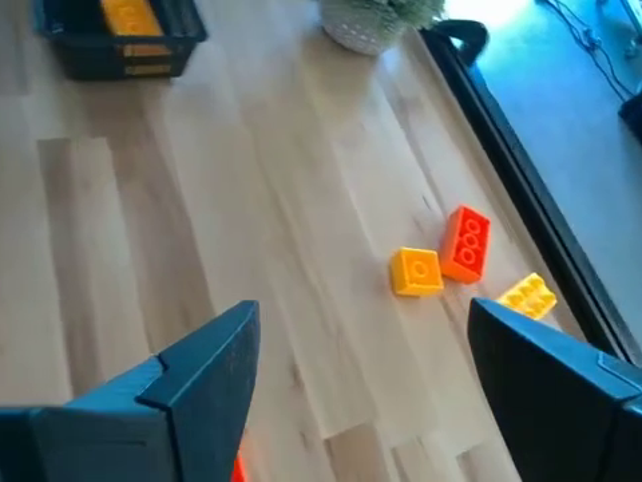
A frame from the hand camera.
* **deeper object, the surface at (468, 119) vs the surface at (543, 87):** The surface at (543, 87).
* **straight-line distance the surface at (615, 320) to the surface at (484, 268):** 0.137 meters.
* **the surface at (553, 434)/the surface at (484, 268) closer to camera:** The surface at (553, 434).
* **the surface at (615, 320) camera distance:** 0.400 meters.
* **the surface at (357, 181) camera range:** 0.388 meters.
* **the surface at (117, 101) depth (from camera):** 0.338 meters.
